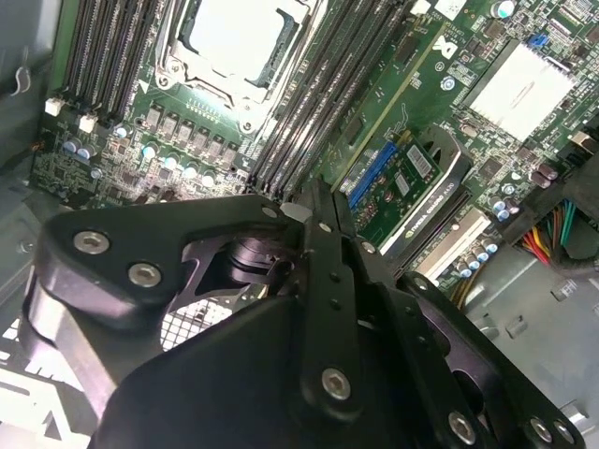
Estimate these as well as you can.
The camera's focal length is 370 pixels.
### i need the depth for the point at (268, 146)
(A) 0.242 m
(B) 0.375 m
A

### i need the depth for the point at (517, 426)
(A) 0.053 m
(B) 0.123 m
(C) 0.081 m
C

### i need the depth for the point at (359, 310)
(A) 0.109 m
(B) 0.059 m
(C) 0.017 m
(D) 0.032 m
A

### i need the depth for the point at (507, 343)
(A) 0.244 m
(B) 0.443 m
A

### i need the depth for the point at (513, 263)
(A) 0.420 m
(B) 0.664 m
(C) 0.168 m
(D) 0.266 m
D

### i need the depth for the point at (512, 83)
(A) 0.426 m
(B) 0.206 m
B

